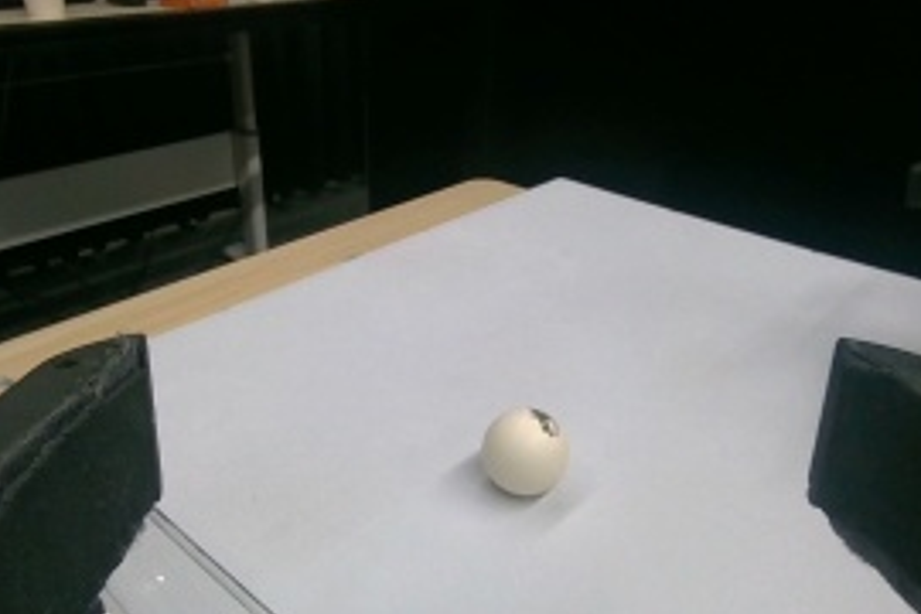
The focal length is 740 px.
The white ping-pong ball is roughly 38mm across.
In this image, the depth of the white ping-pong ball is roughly 336mm.
